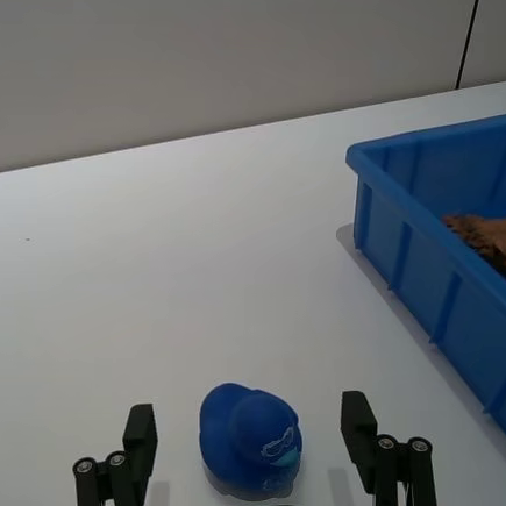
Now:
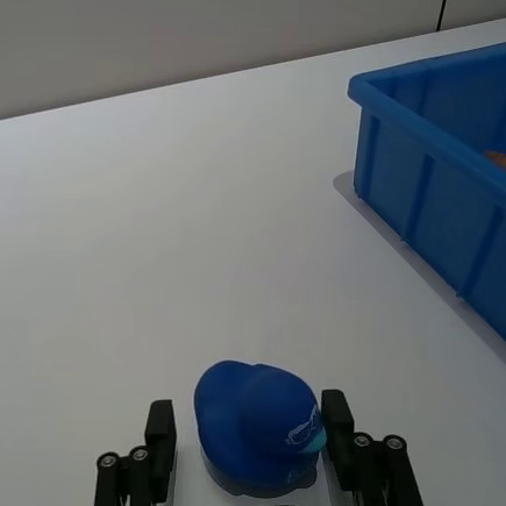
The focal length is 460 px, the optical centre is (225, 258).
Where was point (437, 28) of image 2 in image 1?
[456, 86]
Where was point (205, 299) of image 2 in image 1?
[211, 331]
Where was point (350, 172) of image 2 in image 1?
[351, 225]
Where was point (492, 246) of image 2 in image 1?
[455, 302]
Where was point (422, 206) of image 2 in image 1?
[404, 262]
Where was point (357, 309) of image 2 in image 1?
[341, 349]
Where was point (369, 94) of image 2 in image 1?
[363, 164]
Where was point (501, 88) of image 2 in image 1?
[490, 158]
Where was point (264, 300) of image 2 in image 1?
[261, 336]
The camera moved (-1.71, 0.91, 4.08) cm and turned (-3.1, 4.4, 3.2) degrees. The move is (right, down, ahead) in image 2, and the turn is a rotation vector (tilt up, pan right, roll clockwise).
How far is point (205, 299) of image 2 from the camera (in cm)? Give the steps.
Same point in image 1: (211, 331)
Lens distortion: small
Without the rotation = (211, 331) rotated by (3.1, -4.4, -3.2) degrees = (179, 308)
Shift in x = 179 - 205 = -26 px
Pixels from centre = 179 - 225 = -46 px
Depth = (focal length * move right - pixels from centre * move ahead) / shift = (460 * (-1.71) - (-46) * 4.08) / (-26) = (-786.6 - (-187.68)) / (-26) = -598.92 / (-26) = 23.0 cm
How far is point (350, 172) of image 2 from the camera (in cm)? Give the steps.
Same point in image 1: (351, 225)
Lens distortion: small
Without the rotation = (351, 225) rotated by (3.1, -4.4, -3.2) degrees = (312, 195)
Shift in x = 312 - 350 = -38 px
Pixels from centre = 312 - 225 = 87 px
Depth = (focal length * move right - pixels from centre * move ahead) / shift = (460 * (-1.71) - 87 * 4.08) / (-38) = (-786.6 - 354.96) / (-38) = -1141.56 / (-38) = 30.0 cm
